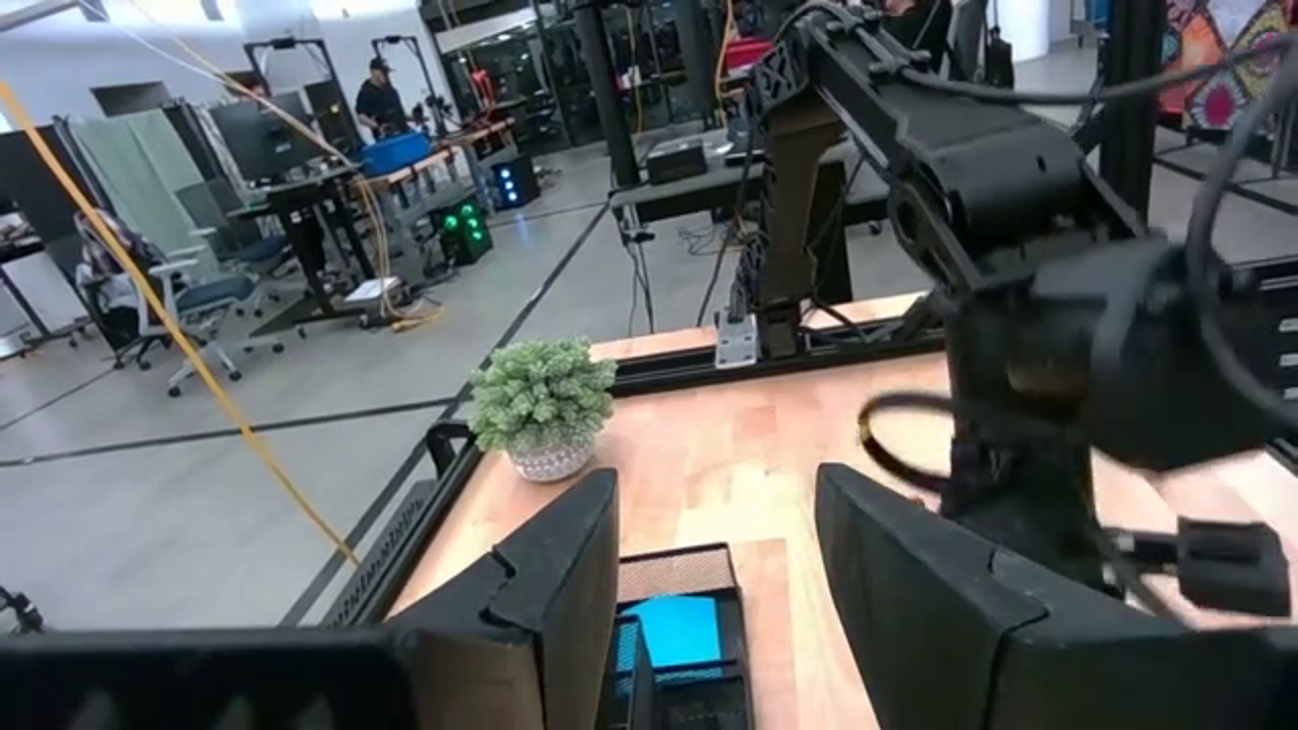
What would you say the width of the green spiky plant at x=542, y=398 is? In inches, please. A rough figure will do.
5 inches.
